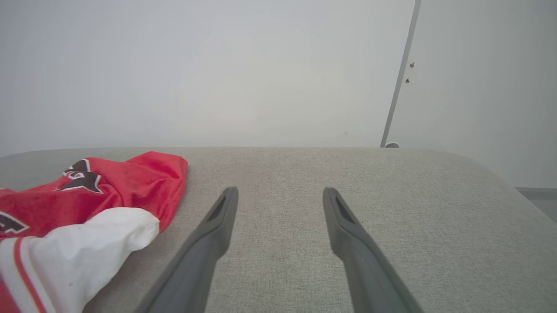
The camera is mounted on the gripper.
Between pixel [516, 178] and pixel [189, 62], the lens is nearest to pixel [189, 62].
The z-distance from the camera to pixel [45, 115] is 592 mm.
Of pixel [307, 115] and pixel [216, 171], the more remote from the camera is pixel [307, 115].
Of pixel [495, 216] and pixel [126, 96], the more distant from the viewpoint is pixel [126, 96].
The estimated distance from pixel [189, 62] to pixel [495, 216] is 618 mm.
